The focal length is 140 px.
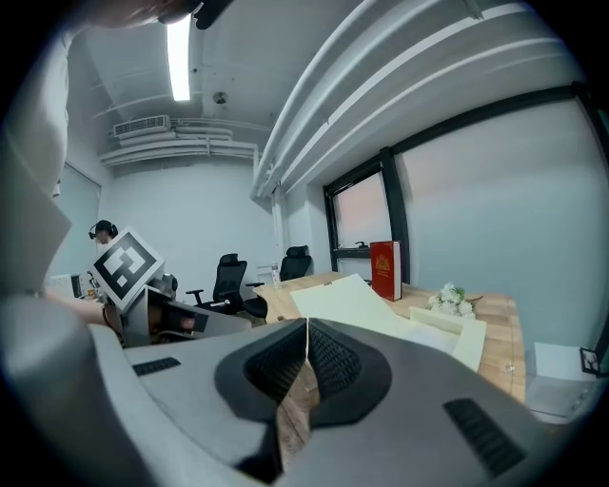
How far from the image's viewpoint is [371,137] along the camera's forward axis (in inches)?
34.35

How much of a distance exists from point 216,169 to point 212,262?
158.8cm

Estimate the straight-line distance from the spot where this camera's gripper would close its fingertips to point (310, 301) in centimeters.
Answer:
36.9

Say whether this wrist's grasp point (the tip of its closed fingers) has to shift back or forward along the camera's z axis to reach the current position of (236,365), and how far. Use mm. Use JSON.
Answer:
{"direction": "back", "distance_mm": 60}

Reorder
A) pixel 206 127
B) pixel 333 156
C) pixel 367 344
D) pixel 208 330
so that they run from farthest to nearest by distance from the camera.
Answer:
pixel 206 127
pixel 333 156
pixel 208 330
pixel 367 344

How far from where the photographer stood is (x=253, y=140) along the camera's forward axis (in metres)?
2.100

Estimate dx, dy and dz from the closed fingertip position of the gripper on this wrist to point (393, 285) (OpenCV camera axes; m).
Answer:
(0.384, 0.116, 0.458)

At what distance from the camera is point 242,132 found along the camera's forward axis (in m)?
1.992

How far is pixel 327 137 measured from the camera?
113.7cm

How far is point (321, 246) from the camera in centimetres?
176.9

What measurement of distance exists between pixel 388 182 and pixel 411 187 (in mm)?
190

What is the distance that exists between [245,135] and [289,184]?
129.2 cm

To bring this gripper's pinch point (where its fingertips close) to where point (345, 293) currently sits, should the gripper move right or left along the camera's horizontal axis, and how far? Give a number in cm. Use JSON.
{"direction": "right", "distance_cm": 15.1}

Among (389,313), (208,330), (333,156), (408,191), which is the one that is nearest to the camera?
(208,330)

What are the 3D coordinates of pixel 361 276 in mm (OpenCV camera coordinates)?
(593, 320, 1510)

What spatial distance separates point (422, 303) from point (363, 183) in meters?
1.233

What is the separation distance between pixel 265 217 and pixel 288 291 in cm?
183.7

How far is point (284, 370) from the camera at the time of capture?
7.5cm

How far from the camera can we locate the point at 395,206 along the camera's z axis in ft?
3.343

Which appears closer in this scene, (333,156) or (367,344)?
(367,344)

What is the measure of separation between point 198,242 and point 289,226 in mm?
1489

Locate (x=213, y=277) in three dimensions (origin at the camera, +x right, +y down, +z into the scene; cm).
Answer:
(-149.0, 47.9, 203.6)

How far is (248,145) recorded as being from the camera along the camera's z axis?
195.1 cm

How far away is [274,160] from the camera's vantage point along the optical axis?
6.960 feet

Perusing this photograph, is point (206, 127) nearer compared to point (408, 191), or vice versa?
point (408, 191)

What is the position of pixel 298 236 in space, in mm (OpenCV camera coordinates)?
(-126, -156, 2044)

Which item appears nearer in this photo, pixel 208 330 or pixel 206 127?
pixel 208 330
